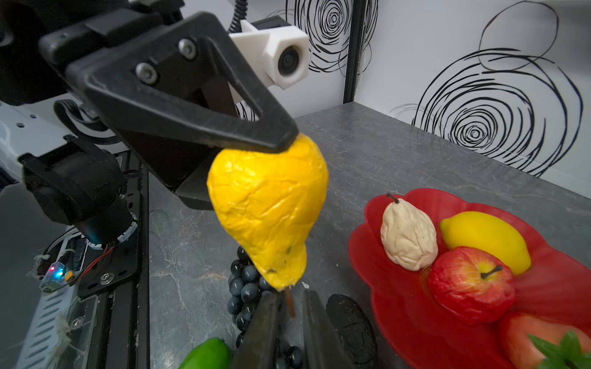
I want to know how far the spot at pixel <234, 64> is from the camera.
9.4 centimetres
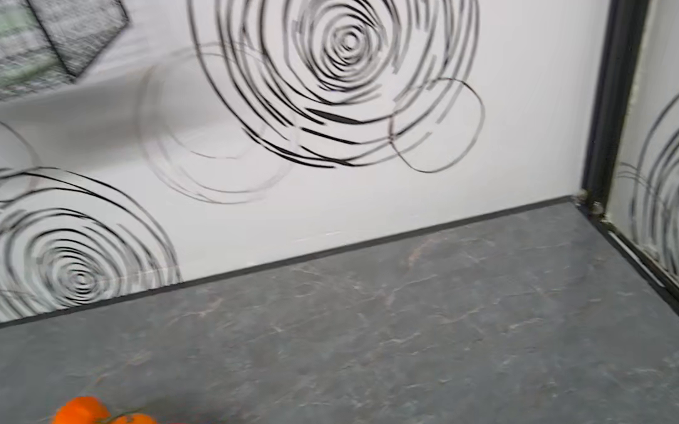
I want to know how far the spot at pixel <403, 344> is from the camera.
43.3 centimetres
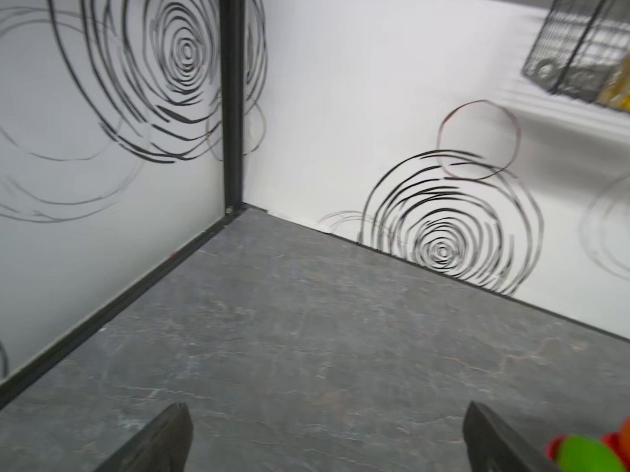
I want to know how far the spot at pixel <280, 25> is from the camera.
51.0 centimetres
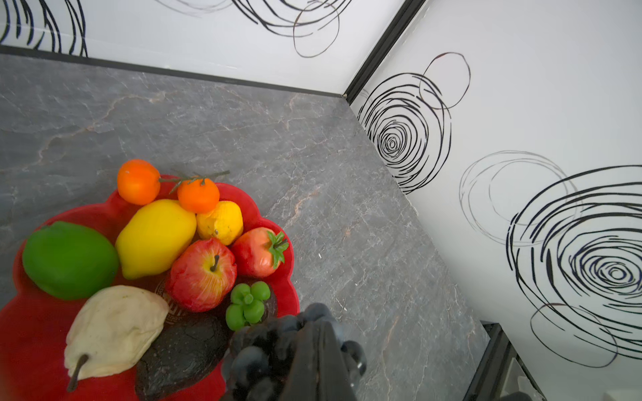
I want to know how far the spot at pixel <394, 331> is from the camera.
39.4 centimetres
